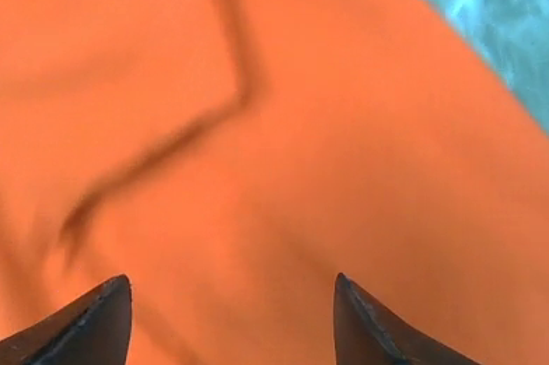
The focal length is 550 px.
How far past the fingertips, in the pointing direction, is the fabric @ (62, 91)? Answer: 6.6 centimeters
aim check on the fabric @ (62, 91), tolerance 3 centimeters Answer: no
